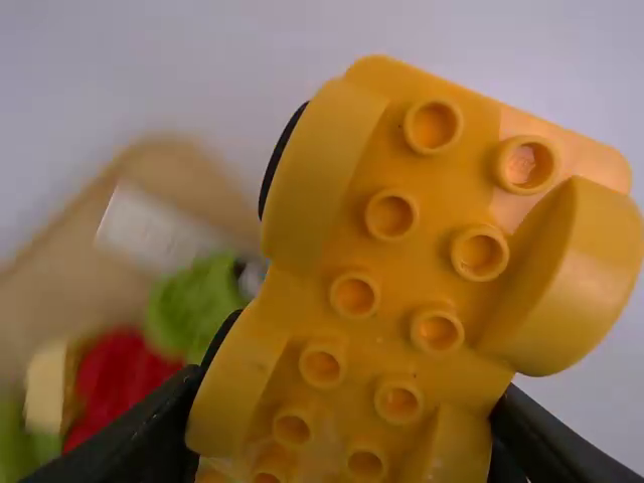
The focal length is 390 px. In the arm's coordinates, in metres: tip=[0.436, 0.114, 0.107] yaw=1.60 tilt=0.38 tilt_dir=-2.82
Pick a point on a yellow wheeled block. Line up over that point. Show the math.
Yellow wheeled block: pixel (453, 236)
Where the gripper would land: (332, 387)
Error right in the image ≈ 0.023 m
Error up in the image ≈ 0.038 m
Image right, in the arm's axes = (cos(yaw), sin(yaw)) = (cos(1.60), sin(1.60)) = (-0.029, 1.000)
Image up, in the arm's axes = (-sin(yaw), cos(yaw)) = (-1.000, -0.029)
Move = error right · image right + error up · image up = 0.023 · (-0.029, 1.000) + 0.038 · (-1.000, -0.029) = (-0.039, 0.022) m
Goal = tip + move = (0.436, 0.114) + (-0.039, 0.022) = (0.397, 0.136) m
Distance to move = √((-0.039)² + 0.022²) = 0.045 m
Lined up to begin with (within 0.02 m)? 0.045 ≥ 0.02, so no
